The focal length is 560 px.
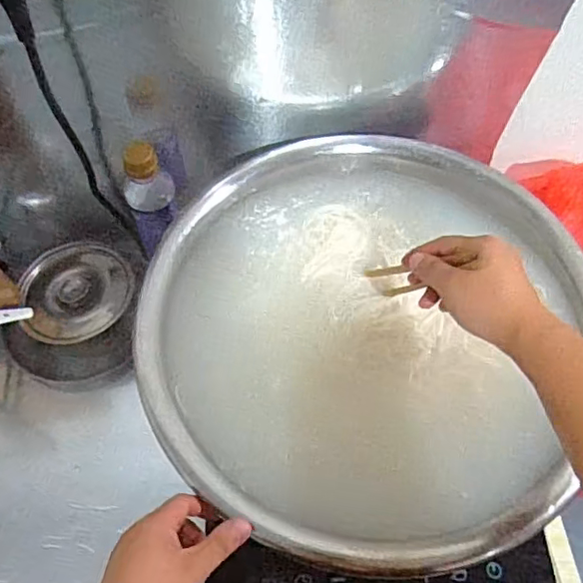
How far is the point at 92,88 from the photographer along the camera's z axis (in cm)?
60.8

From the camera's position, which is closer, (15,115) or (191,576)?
(191,576)

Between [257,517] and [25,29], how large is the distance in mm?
413

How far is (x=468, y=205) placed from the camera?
1.916ft

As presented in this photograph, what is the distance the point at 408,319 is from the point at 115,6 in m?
0.44

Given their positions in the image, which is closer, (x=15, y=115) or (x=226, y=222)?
(x=226, y=222)

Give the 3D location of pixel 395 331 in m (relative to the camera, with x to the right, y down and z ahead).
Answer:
(0.094, 0.036, 0.509)

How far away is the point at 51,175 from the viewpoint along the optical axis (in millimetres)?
794

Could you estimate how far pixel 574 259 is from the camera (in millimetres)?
529

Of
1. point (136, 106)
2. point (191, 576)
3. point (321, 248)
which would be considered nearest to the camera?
point (191, 576)

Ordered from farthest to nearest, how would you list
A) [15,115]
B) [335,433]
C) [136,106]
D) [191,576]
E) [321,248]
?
[15,115] > [136,106] > [321,248] > [335,433] > [191,576]

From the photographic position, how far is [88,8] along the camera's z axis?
1.858 feet

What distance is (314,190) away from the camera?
59.5 centimetres

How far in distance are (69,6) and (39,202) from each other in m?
0.32

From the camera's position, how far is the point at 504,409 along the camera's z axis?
47.4 centimetres

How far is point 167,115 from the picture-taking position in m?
0.67

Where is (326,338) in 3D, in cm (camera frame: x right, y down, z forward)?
(3.2, 4.3, 51.4)

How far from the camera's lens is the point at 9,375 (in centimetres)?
71.9

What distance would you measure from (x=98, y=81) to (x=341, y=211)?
0.30 m

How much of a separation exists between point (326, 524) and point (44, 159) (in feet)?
2.03

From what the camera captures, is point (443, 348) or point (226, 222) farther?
point (226, 222)

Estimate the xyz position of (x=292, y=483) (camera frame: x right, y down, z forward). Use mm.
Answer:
(1, 152, 446)

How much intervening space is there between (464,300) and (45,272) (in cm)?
50.7
